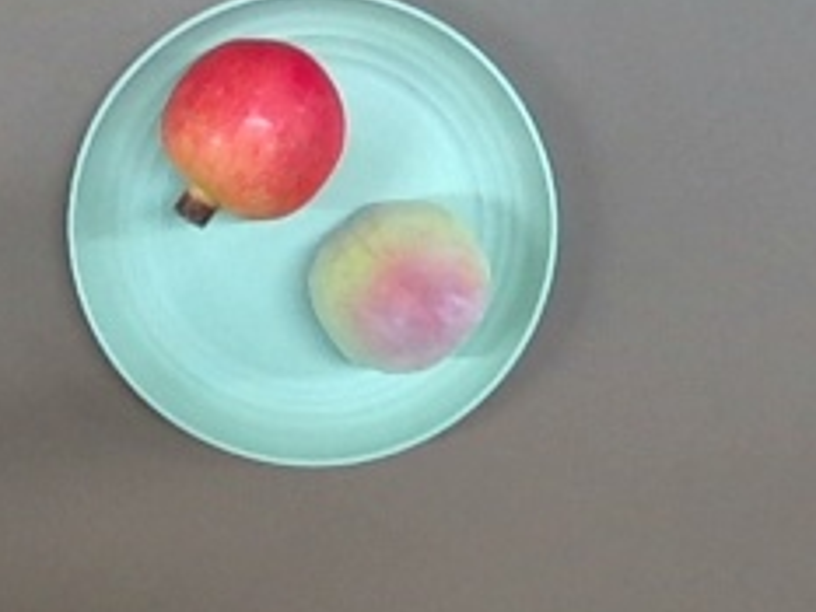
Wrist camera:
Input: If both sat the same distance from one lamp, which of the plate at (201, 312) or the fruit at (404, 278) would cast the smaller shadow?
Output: the fruit
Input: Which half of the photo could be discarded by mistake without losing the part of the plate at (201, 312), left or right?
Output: right
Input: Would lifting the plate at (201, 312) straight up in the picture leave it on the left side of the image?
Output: yes
